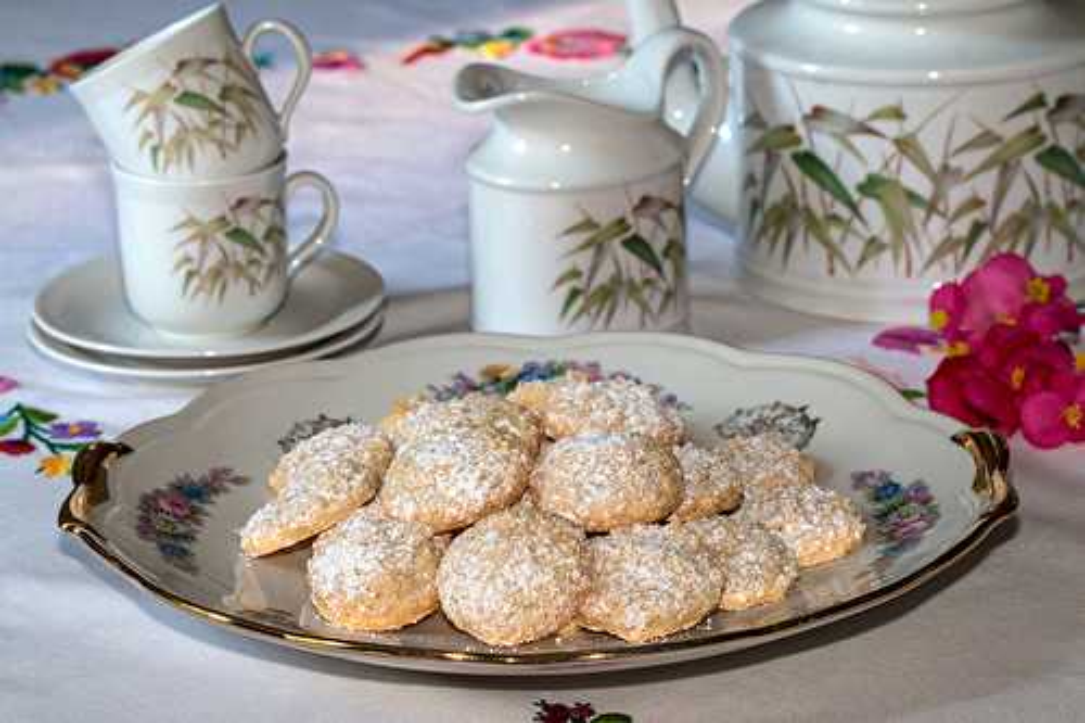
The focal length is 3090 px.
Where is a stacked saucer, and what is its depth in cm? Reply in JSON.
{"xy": [152, 354], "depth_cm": 106.5}
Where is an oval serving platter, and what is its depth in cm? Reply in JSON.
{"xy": [717, 387], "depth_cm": 100.2}
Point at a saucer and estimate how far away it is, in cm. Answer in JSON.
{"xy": [192, 368], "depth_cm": 106.9}
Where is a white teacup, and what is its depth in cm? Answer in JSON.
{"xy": [213, 248], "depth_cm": 107.3}
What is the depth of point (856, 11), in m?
1.080
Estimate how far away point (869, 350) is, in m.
1.082
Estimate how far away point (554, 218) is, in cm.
105.7
